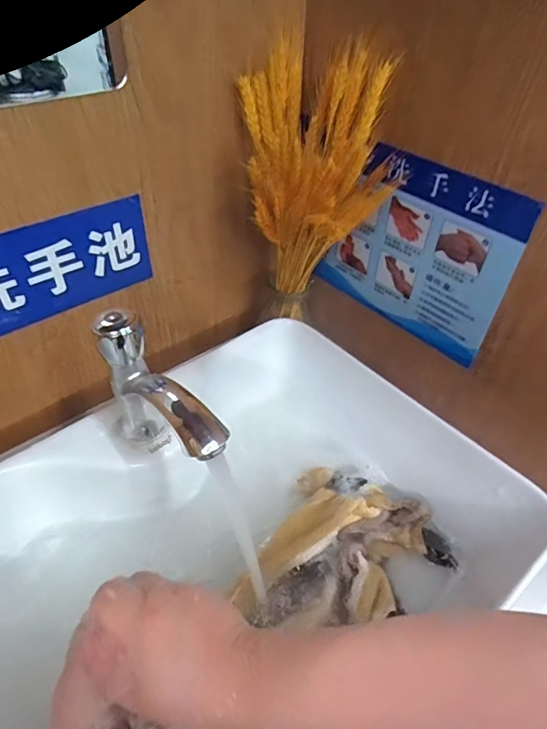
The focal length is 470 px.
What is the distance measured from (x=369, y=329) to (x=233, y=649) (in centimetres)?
42.7

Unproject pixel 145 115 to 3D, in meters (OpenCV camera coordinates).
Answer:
(-0.120, -0.233, 0.436)

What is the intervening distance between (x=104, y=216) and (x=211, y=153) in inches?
5.31

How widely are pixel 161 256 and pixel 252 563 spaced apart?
34.4 cm

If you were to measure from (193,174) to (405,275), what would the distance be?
26.1 cm

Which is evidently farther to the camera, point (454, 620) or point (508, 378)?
point (508, 378)

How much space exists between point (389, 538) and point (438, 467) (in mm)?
89

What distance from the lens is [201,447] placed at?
0.329 metres

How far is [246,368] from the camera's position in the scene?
562 millimetres

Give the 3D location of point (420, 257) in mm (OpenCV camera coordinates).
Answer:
(161, -117, 511)

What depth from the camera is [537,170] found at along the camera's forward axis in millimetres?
386

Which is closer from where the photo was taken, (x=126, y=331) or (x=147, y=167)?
(x=126, y=331)

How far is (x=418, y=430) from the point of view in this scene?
1.631 feet

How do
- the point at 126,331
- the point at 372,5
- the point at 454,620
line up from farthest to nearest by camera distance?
the point at 372,5
the point at 126,331
the point at 454,620

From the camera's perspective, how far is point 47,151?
39.7cm

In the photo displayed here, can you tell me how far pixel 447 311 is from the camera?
0.516 meters

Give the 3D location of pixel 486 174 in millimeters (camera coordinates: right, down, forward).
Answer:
(191, -170, 419)

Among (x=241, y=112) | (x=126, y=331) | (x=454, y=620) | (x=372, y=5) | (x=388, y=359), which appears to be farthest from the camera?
(x=388, y=359)

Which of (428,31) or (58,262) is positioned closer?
(428,31)

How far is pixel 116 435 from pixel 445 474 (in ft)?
1.096

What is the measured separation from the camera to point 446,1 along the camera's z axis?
377 millimetres

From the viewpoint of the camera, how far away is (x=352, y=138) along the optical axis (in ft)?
1.537

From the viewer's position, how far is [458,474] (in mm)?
474
